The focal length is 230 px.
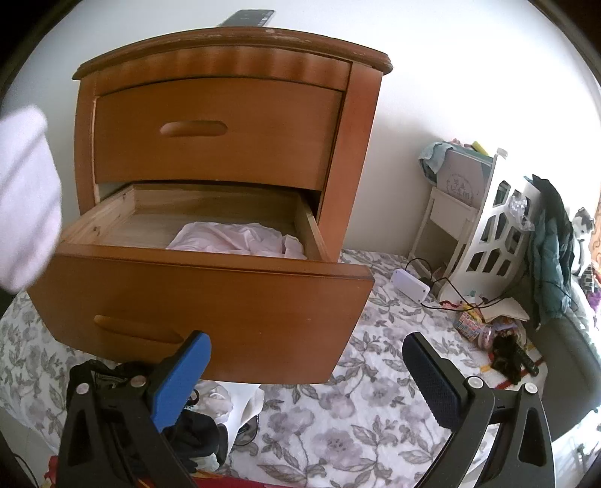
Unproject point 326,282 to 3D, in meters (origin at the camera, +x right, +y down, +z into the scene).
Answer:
(0.015, 0.012, 0.151)

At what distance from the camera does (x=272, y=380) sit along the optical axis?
8.35 inches

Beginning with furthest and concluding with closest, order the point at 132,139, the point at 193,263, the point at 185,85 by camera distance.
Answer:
the point at 132,139 > the point at 185,85 > the point at 193,263

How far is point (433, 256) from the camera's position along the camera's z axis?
838 mm

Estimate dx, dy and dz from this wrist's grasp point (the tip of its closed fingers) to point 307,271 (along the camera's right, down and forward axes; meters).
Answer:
(0.001, -0.032, 0.019)

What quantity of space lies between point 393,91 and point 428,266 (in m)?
0.66

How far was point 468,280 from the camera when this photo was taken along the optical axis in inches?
23.20

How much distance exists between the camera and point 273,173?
0.29 meters

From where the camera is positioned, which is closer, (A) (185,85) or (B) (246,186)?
(A) (185,85)

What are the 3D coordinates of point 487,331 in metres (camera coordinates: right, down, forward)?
(0.492, 0.180, 0.455)

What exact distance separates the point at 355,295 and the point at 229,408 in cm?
22.1

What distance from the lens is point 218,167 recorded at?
27.7 cm

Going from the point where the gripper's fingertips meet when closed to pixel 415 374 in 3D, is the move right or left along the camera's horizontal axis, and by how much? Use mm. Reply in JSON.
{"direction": "right", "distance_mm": 51}

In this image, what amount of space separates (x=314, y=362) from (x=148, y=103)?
38.5 centimetres

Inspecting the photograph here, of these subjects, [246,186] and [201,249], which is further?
[246,186]

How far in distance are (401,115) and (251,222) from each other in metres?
0.58

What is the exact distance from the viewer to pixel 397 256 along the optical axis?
0.80 metres

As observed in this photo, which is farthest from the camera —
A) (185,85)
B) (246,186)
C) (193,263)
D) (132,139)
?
(246,186)

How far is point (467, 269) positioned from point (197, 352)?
2.373 feet

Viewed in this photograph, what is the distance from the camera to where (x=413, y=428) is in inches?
11.12

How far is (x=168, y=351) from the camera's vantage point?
0.570 feet

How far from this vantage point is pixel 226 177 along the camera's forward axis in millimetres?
287

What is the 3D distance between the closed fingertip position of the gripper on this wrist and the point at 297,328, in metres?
0.04

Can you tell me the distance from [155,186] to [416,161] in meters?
0.76

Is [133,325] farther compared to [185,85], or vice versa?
[185,85]

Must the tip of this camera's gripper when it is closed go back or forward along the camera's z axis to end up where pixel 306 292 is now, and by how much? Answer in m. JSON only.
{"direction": "forward", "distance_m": 0.024}

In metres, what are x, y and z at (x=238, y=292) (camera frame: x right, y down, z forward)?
(-0.044, 0.019, 0.147)
